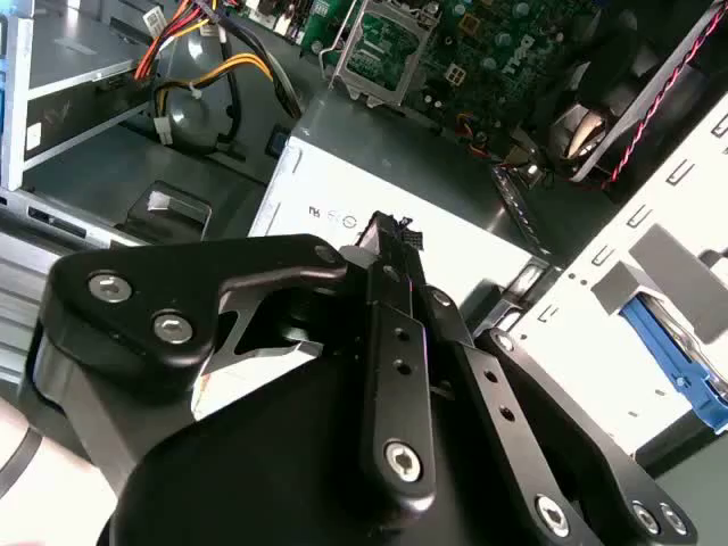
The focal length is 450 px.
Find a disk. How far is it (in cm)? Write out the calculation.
Pixel: (673, 356)
Edges: (665, 373), (696, 349)
Span in pixels = √((696 − 665)² + (373 − 349)²) = 39 px
True span ≈ 2.8 cm
Distance from the camera = focal length × true span / span in pixels = 450 × 2.8 / 39 = 32.3 cm
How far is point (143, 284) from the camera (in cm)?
7.6
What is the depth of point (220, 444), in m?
0.062
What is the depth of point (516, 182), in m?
0.320
